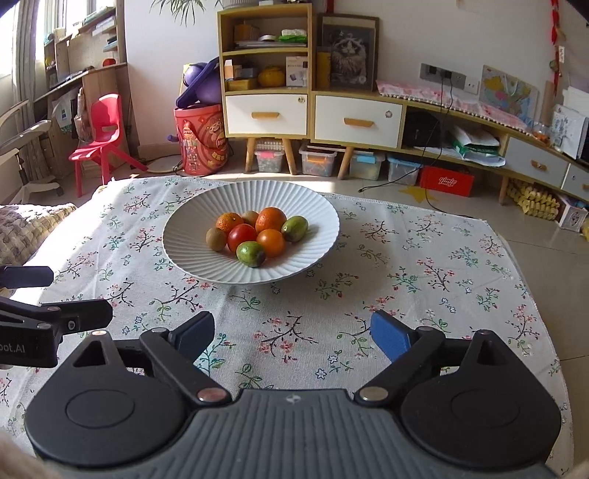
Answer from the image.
Query: Quick one: depth of the point at (325, 349)?
Result: Maybe 23.2 cm.
Query: What is the depth value of the point at (484, 93)?
Result: Estimated at 97.6 cm.
Query: Depth to the point at (416, 209), please.
Result: The depth is 42.7 cm.
Query: I need to know: is the point at (196, 160) nearer the camera than the point at (221, 231) is?
Result: no
Query: Now determine: the point at (367, 461) or the point at (214, 98), which is farther from the camera?
Result: The point at (214, 98) is further away.
Query: The point at (214, 98) is how far from the point at (221, 231)?
Result: The distance is about 105.2 cm.
Query: If I drew a straight line from the point at (367, 461) to the point at (484, 93), how long would it be?
Result: Roughly 160.0 cm.
Query: Not the pixel distance, the real one: how far is the point at (416, 209) from the point at (196, 160)?
Result: 111.0 cm
